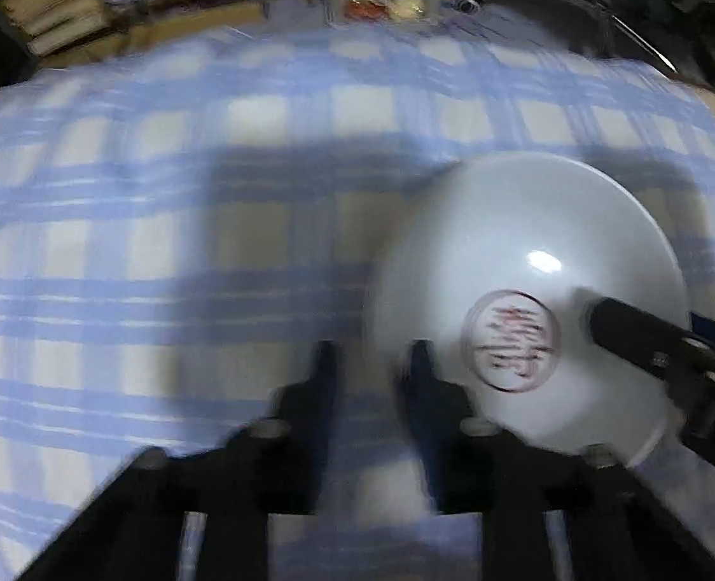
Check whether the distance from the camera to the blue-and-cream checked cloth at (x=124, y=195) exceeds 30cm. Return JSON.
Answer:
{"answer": false}
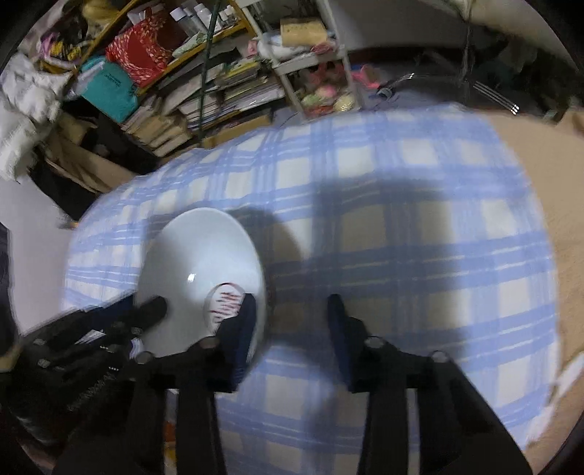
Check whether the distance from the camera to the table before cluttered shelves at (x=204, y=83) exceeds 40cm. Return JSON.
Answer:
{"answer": true}
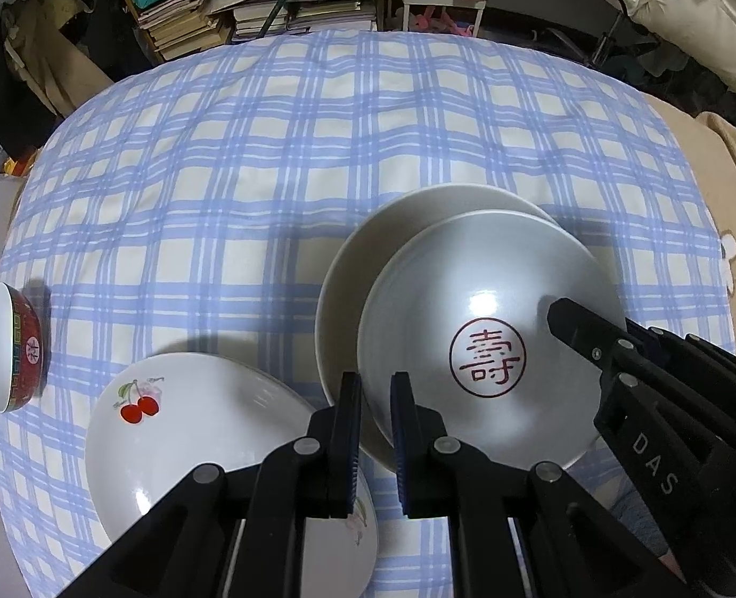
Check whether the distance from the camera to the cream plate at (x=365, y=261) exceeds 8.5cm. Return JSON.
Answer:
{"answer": true}
